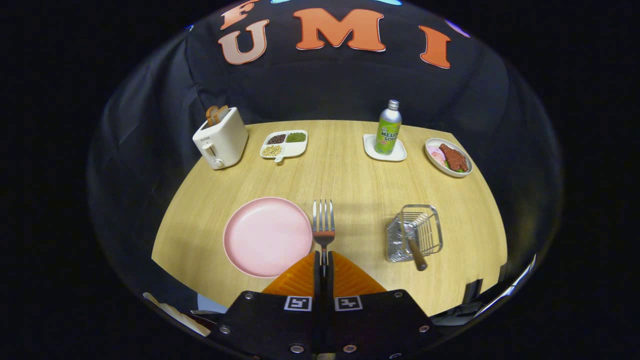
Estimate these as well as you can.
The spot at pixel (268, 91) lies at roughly 619 mm from the camera.
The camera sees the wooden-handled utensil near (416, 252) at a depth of 171 mm.
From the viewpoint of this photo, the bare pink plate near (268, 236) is 317 mm away.
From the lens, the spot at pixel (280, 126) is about 647 mm away.
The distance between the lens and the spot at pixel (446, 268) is 228 mm.
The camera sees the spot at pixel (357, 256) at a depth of 284 mm.
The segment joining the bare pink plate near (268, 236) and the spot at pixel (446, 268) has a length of 395 mm.
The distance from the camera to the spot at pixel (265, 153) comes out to 493 mm.
